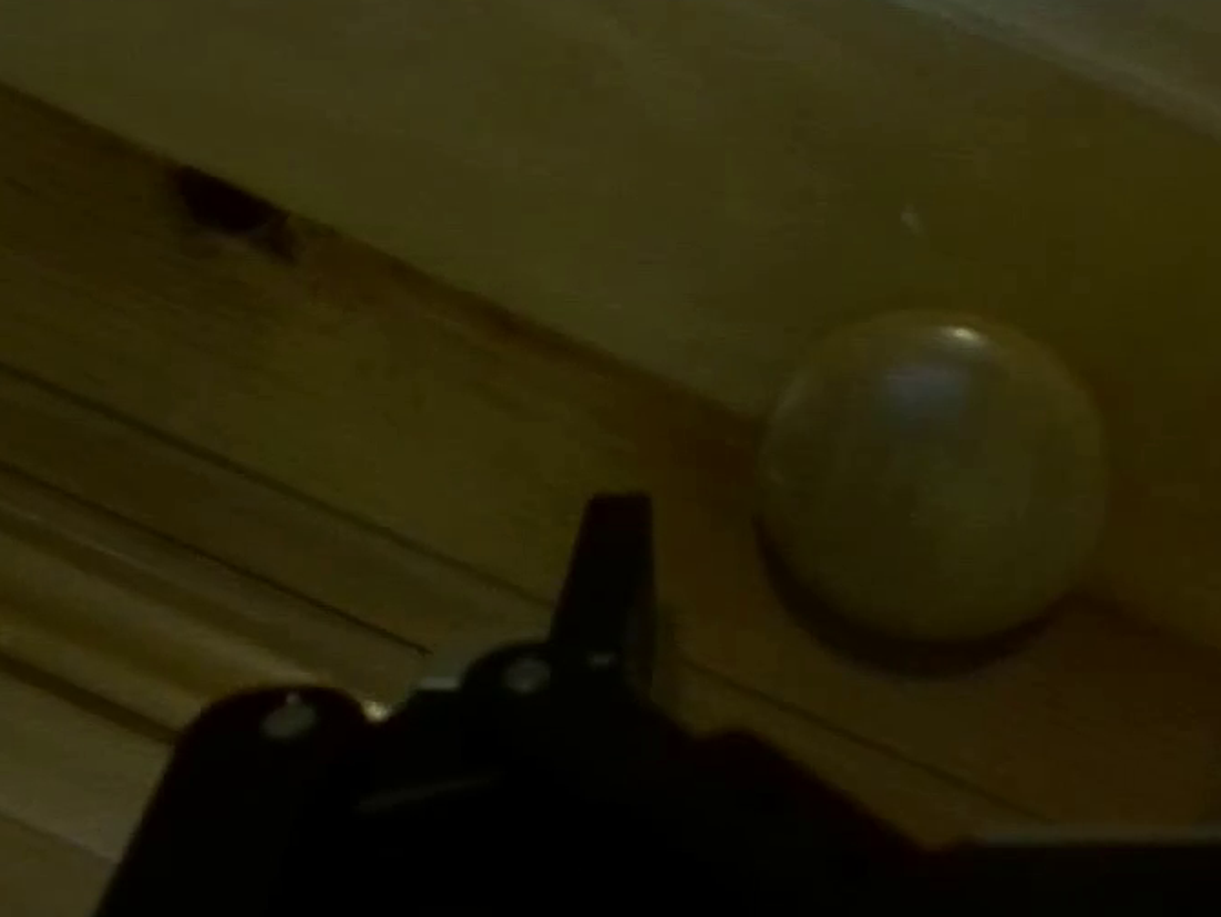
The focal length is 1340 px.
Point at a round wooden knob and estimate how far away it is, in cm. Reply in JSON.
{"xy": [937, 427], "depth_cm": 16.7}
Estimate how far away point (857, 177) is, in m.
0.166
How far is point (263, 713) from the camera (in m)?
0.107
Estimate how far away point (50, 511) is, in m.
0.205
